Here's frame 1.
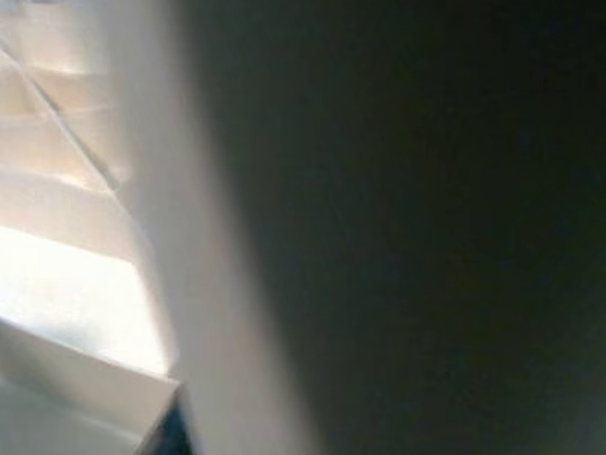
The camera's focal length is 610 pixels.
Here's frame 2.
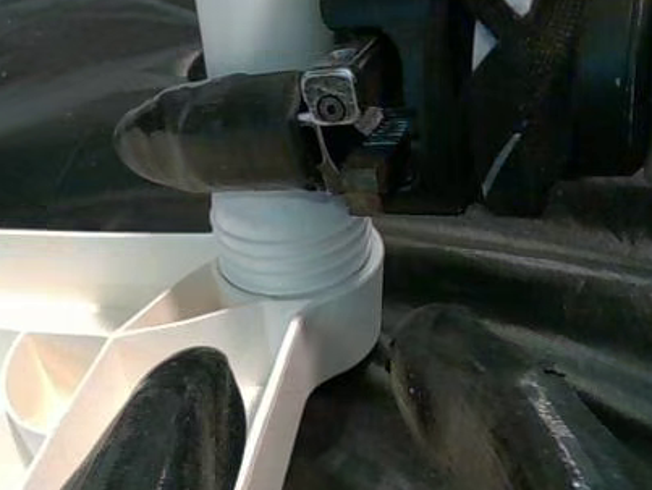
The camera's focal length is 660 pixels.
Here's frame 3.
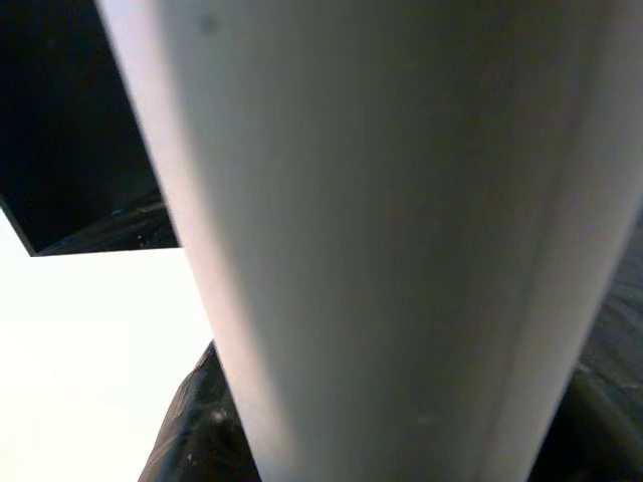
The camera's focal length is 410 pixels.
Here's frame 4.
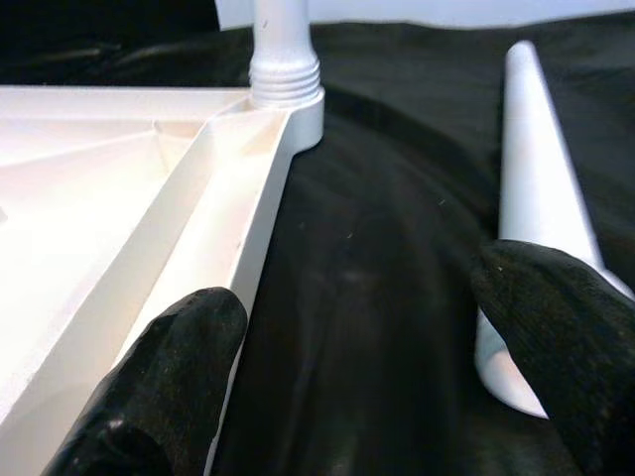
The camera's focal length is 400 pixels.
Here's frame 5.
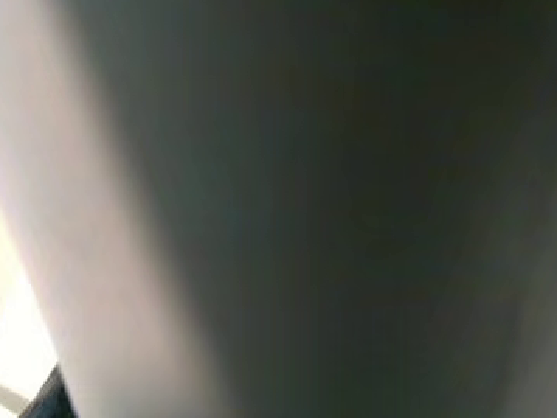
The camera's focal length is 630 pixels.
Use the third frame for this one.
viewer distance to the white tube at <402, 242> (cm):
4.7
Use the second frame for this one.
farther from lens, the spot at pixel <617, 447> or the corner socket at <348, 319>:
corner socket at <348, 319>
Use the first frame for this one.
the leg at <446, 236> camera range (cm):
4.8
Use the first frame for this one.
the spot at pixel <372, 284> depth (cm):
5.1
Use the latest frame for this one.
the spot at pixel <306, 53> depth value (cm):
4.2
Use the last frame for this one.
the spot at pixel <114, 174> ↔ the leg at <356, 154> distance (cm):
2.0
